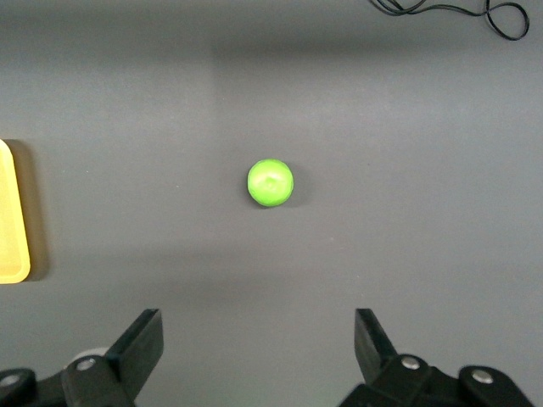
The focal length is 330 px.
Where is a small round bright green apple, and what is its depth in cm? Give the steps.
Position in the image: (271, 182)
Endpoints: (270, 158), (270, 207)
Size in the image = 207 − 158 = 49 px
True size ≈ 7.8 cm
Distance from the camera = focal length × true size ÷ size in the image = 330 × 7.8 ÷ 49 = 52.5 cm
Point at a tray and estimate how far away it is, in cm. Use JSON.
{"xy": [10, 238], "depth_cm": 60.6}
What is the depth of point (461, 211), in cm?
58.8
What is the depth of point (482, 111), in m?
0.56
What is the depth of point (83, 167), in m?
0.59
